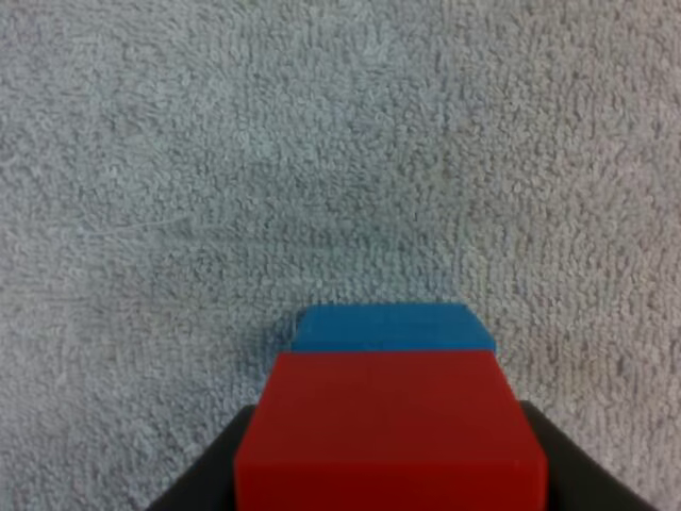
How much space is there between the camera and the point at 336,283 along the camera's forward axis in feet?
0.539

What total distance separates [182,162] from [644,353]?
12.7cm

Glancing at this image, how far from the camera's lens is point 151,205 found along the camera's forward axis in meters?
0.161

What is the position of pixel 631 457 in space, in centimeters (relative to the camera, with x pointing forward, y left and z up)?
(17.1, -7.4, -5.0)

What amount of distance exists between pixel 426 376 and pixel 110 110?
0.340 feet

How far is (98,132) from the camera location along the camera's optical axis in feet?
0.522

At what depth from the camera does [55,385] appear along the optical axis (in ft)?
0.538

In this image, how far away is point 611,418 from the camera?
170 mm

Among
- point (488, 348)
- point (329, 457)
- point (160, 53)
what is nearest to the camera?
point (329, 457)

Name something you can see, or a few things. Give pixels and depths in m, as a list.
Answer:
- red cube [389,426]: 0.093 m
- blue cube [392,327]: 0.133 m

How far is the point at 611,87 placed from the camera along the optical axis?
163 millimetres

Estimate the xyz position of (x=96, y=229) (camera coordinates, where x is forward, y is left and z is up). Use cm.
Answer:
(16.1, 6.2, 0.9)

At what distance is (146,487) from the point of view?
167 mm

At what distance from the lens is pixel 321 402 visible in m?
0.099

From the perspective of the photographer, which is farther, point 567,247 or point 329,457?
point 567,247

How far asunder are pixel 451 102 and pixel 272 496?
110 mm

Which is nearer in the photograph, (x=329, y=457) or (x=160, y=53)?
(x=329, y=457)

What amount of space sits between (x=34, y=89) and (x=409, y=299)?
10.5 cm
